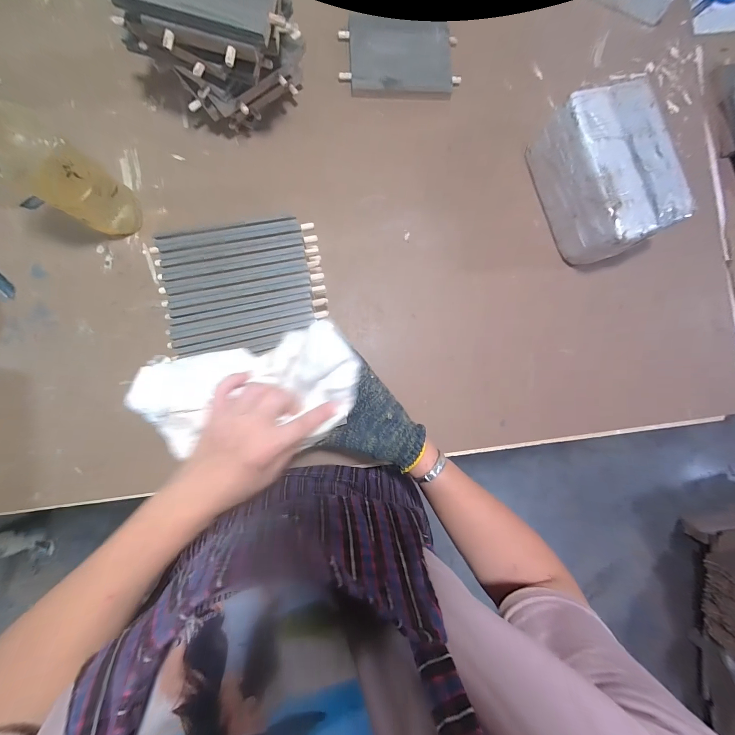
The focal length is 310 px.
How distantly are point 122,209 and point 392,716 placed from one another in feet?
1.854

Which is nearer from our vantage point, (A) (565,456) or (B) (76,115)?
(B) (76,115)

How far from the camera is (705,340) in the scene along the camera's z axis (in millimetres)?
526

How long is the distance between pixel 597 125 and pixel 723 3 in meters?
0.543

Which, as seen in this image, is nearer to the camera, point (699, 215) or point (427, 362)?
point (427, 362)

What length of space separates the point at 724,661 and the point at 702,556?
1.544 feet

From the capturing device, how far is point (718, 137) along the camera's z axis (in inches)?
21.90

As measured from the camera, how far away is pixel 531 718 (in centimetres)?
14.6

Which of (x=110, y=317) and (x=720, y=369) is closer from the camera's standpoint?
(x=110, y=317)

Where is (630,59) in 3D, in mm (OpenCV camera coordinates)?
(453, -529, 531)

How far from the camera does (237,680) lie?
0.541ft

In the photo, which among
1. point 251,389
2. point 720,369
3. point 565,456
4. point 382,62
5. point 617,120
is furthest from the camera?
point 565,456

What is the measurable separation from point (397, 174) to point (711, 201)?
548mm

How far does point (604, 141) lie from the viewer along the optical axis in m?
0.402

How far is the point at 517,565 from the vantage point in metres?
0.323

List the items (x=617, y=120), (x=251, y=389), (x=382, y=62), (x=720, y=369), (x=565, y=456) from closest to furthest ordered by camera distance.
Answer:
(x=251, y=389)
(x=617, y=120)
(x=382, y=62)
(x=720, y=369)
(x=565, y=456)

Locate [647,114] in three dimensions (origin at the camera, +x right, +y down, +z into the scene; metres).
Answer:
(0.372, -0.336, 0.409)

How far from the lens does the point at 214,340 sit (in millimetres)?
337

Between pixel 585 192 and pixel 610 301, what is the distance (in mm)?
391

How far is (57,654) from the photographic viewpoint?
20.9 cm

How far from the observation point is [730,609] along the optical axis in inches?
50.47

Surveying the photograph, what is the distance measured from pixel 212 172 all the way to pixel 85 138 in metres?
0.175

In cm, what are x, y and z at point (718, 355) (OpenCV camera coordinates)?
(59.5, -2.0, 52.4)
